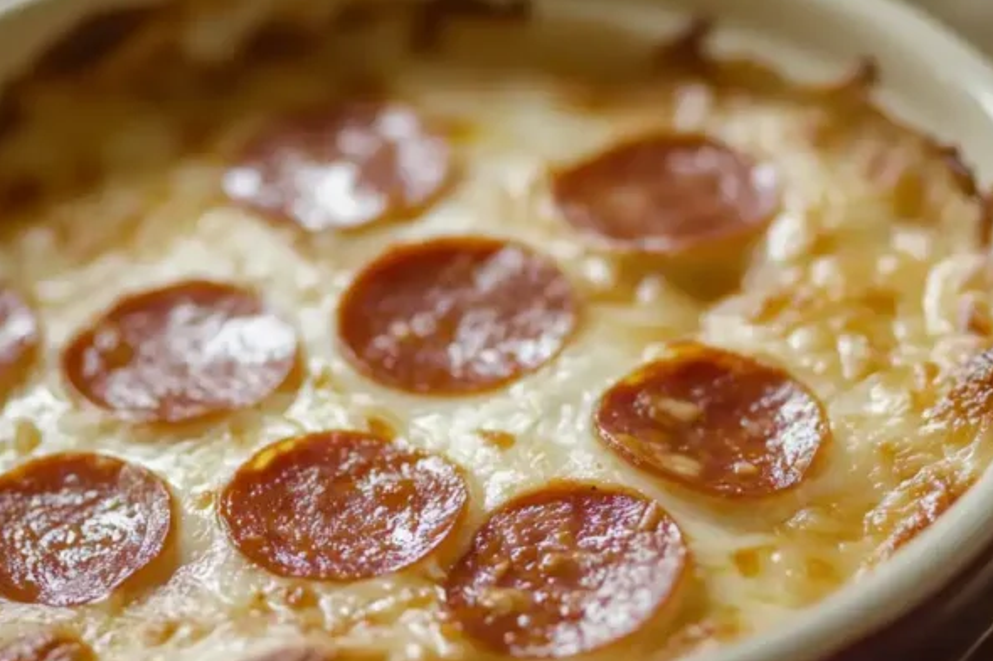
pixel column 241, row 34 camera distance: 16.8 inches
sensor-to-pepperoni slice @ column 342, row 505 distance: 13.7 inches
Euclidean pixel column 216, row 249–the pepperoni slice @ column 342, row 505: 2.4 inches
